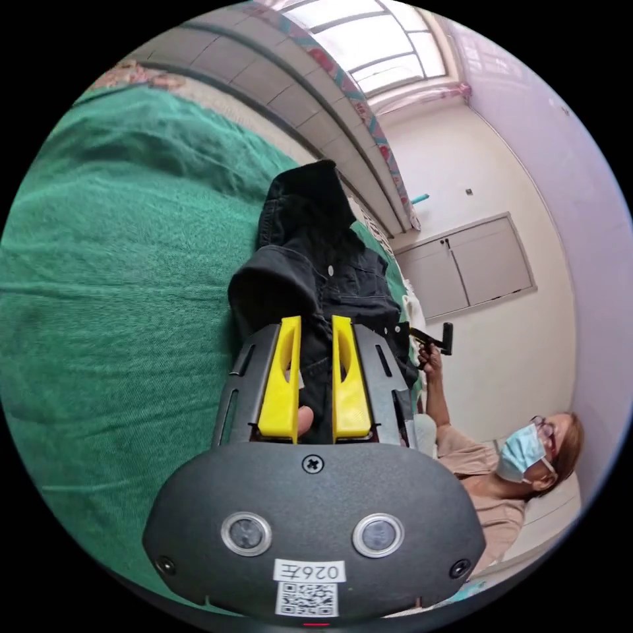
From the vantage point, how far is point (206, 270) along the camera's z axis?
0.18 metres

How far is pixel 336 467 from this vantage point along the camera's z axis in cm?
4.6

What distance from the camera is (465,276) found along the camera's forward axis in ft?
7.55

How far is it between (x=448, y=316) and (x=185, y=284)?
3211 millimetres

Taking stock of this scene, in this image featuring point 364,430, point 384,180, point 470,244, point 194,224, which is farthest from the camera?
point 470,244

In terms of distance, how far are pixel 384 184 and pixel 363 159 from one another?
47.8 centimetres

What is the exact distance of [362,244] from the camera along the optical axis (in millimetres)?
604

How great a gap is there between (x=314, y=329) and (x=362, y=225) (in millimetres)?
674

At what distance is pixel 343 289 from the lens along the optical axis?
1.411ft

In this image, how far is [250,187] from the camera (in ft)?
0.88

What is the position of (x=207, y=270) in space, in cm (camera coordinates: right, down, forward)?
(-12.4, -5.9, 18.1)

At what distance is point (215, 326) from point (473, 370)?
3.46m

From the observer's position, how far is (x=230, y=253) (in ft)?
0.69

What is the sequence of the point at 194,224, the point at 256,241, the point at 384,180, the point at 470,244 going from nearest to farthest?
the point at 194,224 → the point at 256,241 → the point at 384,180 → the point at 470,244

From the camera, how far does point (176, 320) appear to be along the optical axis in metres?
0.14

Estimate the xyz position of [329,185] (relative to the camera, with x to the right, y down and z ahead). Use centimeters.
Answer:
(2.0, -26.3, 30.2)

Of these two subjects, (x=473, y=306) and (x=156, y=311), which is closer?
(x=156, y=311)

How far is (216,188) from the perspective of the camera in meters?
0.22

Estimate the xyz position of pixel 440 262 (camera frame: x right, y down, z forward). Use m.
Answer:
(1.906, -0.945, 2.484)

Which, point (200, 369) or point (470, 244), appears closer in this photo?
point (200, 369)

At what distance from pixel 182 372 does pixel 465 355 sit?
3.37 meters

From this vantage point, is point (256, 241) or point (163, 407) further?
point (256, 241)

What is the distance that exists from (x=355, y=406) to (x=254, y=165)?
41.0cm
